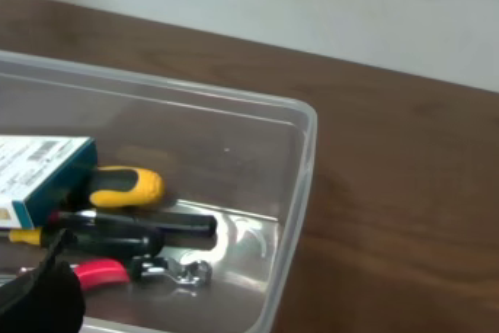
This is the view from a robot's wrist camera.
Question: Before I do anything, I need to know how wide the screwdriver at <121, 185> is. Measure in cm.
Answer: 2.8

Question: Figure out the length of the screwdriver at <121, 185>. Measure in cm.
Answer: 5.1

